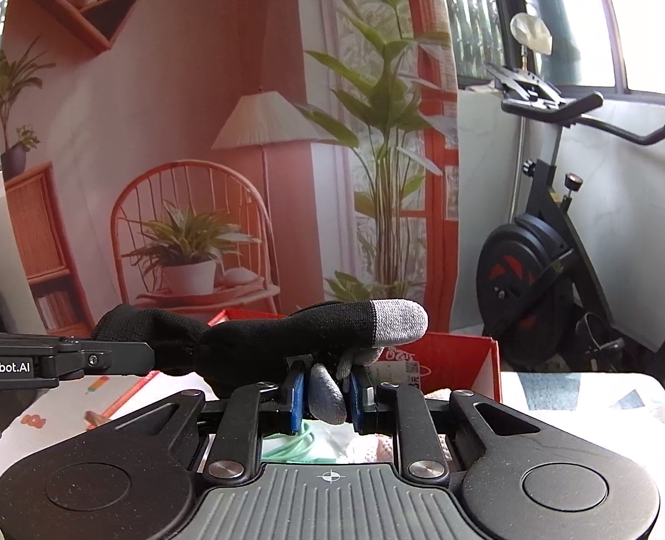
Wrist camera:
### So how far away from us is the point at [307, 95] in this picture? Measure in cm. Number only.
70.1

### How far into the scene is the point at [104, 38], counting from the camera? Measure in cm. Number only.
53.3

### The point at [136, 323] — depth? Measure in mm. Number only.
176

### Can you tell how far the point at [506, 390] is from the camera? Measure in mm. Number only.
399

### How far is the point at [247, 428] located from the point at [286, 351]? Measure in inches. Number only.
2.6

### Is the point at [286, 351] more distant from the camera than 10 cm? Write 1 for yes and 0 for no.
1

